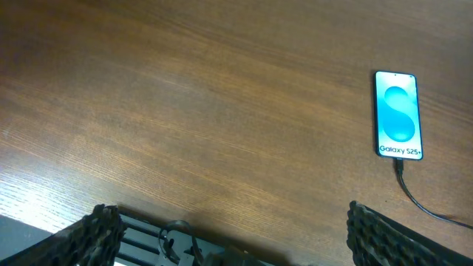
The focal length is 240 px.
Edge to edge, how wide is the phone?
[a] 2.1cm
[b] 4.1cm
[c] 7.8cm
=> c
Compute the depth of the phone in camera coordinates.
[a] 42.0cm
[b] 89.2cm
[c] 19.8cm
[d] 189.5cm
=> a
